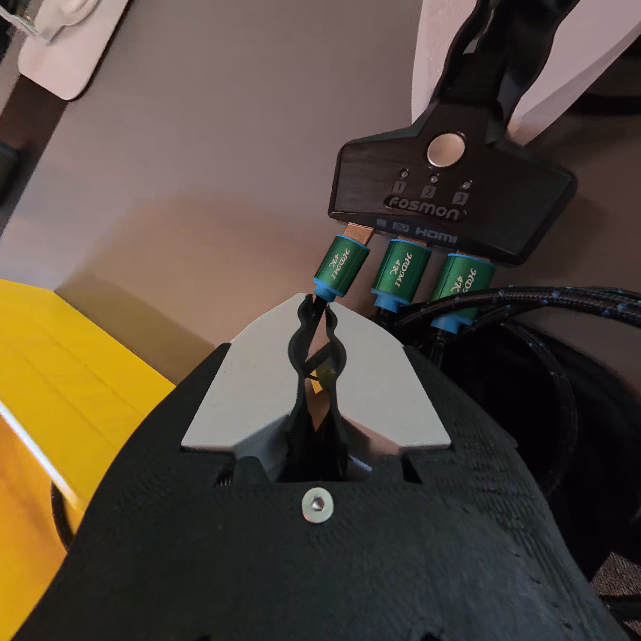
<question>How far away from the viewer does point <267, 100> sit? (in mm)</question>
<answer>Estimated at 208 millimeters.</answer>
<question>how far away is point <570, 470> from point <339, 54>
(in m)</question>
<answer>About 0.278 meters, straight-line.</answer>
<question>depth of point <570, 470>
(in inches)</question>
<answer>About 4.4 inches from the camera.</answer>
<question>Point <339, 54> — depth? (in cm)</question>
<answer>Estimated at 19.0 centimeters.</answer>
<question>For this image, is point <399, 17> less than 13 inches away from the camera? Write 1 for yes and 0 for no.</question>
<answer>1</answer>
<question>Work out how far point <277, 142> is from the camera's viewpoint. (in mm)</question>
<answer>About 201 millimeters.</answer>
